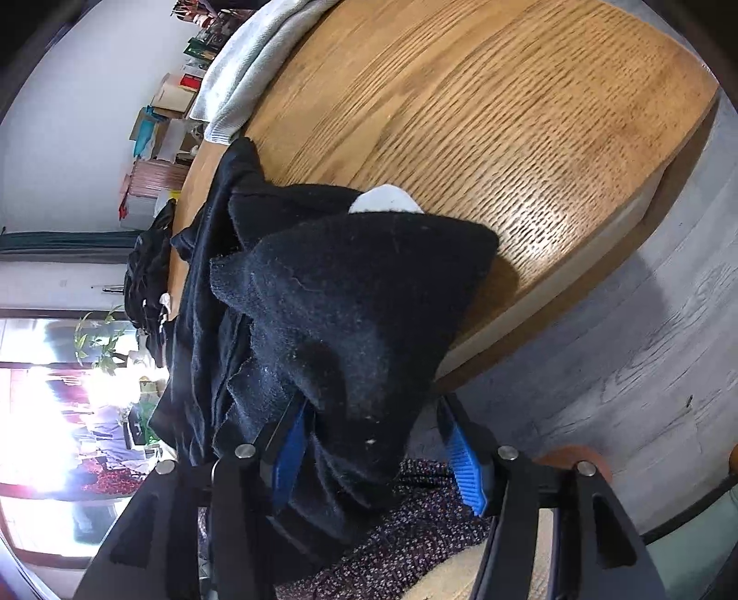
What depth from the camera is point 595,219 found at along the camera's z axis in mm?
67

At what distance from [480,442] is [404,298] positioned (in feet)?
0.17

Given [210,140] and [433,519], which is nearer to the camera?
[433,519]

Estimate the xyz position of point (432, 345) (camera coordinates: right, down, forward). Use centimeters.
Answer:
(2.0, 0.8, 9.2)

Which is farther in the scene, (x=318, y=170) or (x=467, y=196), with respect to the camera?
(x=318, y=170)

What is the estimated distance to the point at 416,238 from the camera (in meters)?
0.09

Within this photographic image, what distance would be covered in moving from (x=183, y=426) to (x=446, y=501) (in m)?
0.32

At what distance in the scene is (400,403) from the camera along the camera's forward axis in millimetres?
95

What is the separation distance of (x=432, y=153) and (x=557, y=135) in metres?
0.06

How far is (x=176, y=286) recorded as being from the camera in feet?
1.47

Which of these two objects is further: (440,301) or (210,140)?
(210,140)

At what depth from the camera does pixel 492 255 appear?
0.09 metres

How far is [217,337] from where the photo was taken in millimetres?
223

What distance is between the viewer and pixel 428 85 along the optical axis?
11.0 centimetres

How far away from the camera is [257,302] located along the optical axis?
11.8 cm

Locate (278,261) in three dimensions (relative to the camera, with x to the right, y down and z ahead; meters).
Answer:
(-0.034, -0.022, 0.100)

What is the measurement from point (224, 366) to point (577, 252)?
9.68 inches
